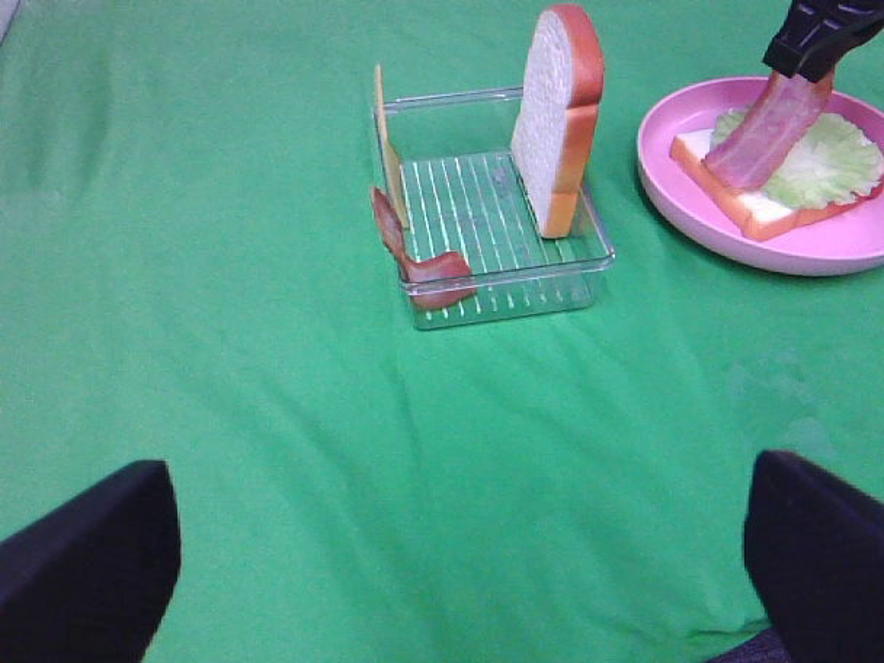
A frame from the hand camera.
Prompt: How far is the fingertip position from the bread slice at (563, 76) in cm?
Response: 37.4 cm

